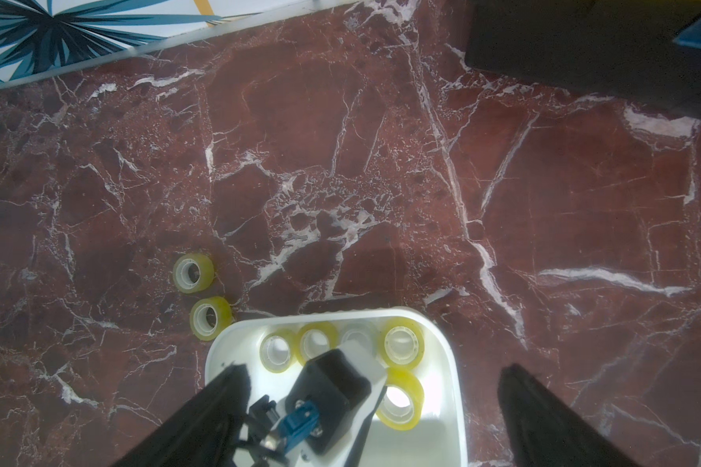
**tell me up or down in the wrist image to point at the yellow toolbox seen at (574, 43)**
up

**How far ahead along the tool axis is the yellow toolbox seen at (574, 43) from the TCP? Use centimetres.**
19.6 cm

**Do you need to move left to be aligned with the yellow toolbox seen at (574, 43)? True or false?**
false

